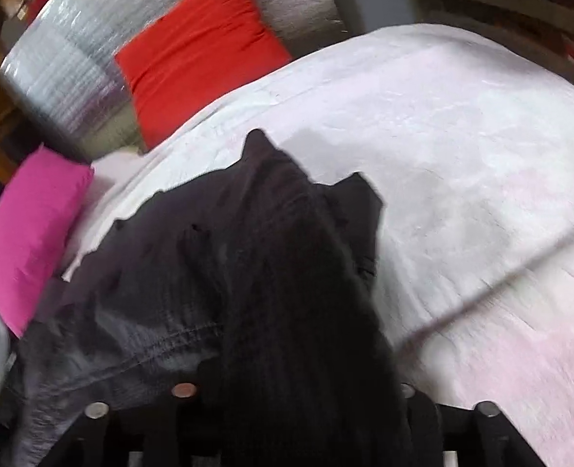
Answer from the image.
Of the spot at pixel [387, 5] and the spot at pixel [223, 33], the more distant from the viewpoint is the spot at pixel [387, 5].
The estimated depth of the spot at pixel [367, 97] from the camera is 0.28 m.
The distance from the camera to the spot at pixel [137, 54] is 0.63 m.
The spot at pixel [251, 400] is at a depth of 0.08 m.
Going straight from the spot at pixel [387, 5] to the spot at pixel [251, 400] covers 0.96 m.
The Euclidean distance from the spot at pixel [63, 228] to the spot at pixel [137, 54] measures 0.52 m.
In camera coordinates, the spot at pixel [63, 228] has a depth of 0.42 m.
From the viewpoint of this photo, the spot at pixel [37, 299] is 0.41 m away.
